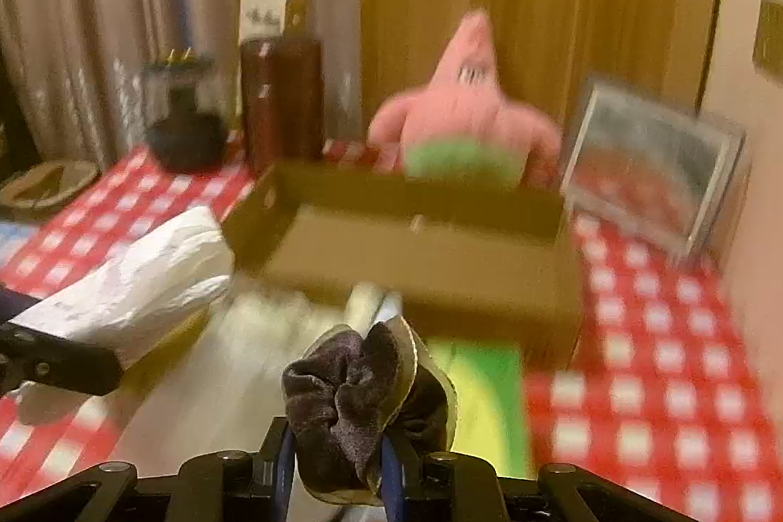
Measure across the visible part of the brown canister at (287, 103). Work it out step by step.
Actual size ≈ 10.5 cm
Opposite edges: (242, 105), (323, 103)
Apparent size = √((323 - 242)² + (105 - 103)²) = 81 px
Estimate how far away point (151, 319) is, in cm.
18.8
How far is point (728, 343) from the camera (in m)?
0.433
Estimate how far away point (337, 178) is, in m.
0.600
